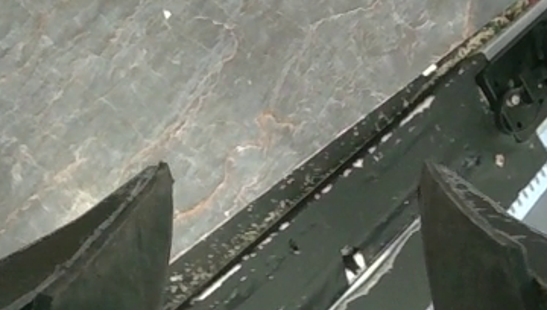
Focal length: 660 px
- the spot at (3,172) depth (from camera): 13.3 inches.
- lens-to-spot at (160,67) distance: 15.3 inches.
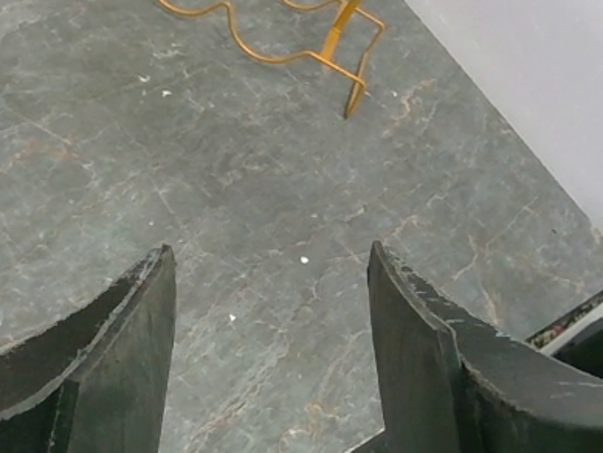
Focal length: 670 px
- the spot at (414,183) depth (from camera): 28.7 inches.
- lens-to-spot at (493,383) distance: 3.1 inches.
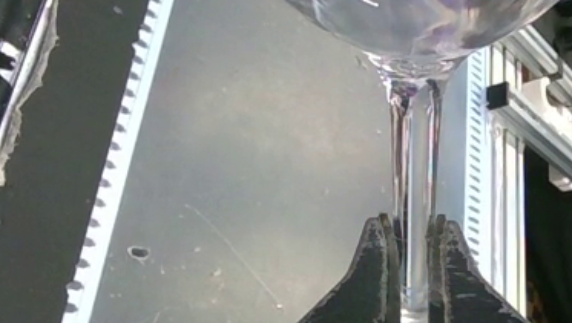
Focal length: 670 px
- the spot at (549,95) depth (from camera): 32.3 inches.
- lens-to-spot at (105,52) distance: 15.4 inches.
